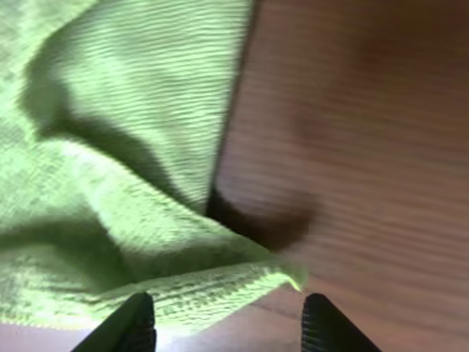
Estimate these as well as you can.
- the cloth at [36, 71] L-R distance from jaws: Left by 7.9 centimetres.
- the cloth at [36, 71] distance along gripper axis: 9.6 centimetres.
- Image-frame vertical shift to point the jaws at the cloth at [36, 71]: Up.
